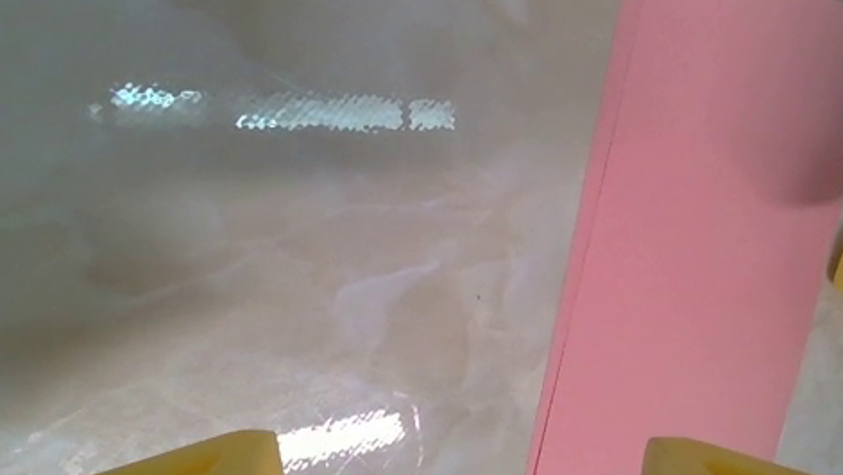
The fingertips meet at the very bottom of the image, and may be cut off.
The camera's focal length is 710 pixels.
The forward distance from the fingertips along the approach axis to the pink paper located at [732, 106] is 0.098 m.
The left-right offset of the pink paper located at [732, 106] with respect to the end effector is 0.066 m to the right.
